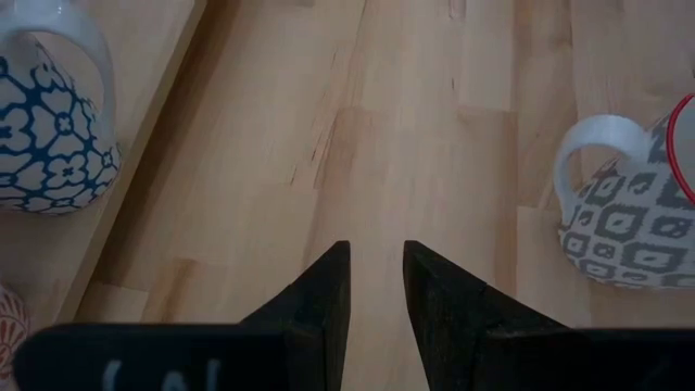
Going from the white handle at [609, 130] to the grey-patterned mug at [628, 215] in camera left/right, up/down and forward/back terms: 1 cm to the right, 4 cm down and 1 cm forward.
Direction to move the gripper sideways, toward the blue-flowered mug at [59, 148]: left.
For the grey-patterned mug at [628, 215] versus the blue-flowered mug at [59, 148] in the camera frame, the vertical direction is down.
